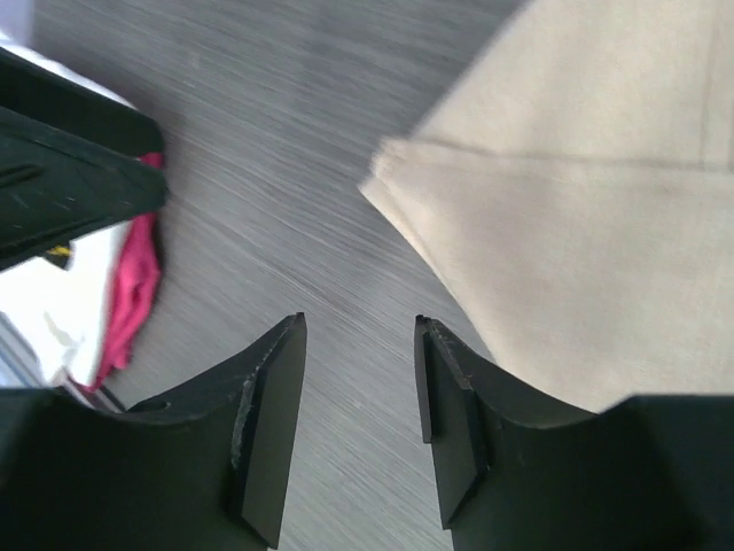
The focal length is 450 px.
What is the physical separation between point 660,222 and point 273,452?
0.187 metres

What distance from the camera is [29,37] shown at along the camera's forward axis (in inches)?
17.21

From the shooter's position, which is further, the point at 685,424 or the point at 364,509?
the point at 364,509

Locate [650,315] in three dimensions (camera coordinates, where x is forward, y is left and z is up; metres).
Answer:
(0.202, -0.128, -0.018)

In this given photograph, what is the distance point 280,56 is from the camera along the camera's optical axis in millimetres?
290

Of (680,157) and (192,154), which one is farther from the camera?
(192,154)

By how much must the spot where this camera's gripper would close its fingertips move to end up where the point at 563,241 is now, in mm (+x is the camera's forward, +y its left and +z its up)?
(66, -96, 34)

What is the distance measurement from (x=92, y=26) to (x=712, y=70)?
45.1 cm

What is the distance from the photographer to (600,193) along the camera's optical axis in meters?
0.204

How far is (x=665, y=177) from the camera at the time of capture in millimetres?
192

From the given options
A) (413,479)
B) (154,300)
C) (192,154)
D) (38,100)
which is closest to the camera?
(38,100)

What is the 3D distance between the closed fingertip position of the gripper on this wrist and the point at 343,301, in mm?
142

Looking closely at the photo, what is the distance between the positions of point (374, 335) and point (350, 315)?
21 millimetres

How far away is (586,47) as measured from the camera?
0.654 ft

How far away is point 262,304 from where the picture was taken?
0.329 metres

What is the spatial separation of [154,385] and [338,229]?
0.256 m

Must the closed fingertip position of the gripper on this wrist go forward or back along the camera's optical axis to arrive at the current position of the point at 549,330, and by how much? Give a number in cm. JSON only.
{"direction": "forward", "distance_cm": 7.6}

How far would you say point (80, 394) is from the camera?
0.467m

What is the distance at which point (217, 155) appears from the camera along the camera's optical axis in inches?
13.02

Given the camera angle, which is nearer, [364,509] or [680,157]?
[680,157]

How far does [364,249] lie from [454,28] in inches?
5.15

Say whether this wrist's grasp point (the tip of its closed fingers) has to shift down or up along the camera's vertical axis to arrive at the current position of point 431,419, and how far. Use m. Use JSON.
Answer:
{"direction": "down", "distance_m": 0.022}

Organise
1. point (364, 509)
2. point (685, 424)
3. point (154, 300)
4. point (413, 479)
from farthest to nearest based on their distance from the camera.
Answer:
point (154, 300) → point (364, 509) → point (413, 479) → point (685, 424)

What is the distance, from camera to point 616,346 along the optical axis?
0.692 feet

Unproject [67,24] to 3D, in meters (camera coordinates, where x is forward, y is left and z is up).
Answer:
(0.404, 0.274, 0.227)

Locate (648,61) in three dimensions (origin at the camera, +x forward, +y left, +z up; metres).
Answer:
(0.189, -0.119, 0.091)
